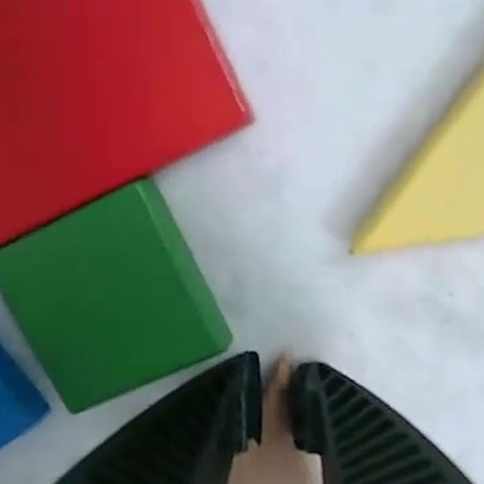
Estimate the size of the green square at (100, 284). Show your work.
Actual size: about 3.6 cm
Opposite edges: (66, 215), (149, 380)
Size in the image = sqrt((149 - 66)^2 + (380 - 215)^2) = 185 px
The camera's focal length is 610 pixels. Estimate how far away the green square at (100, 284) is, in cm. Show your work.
Distance = focal length * actual size / size in the image = 610 * 3.6 / 185 = 11.9 cm
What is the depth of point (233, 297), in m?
0.126
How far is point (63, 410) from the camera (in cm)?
13.6
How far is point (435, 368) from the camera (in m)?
0.125
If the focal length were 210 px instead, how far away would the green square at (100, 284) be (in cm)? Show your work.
Distance = focal length * actual size / size in the image = 210 * 3.6 / 185 = 4.1 cm
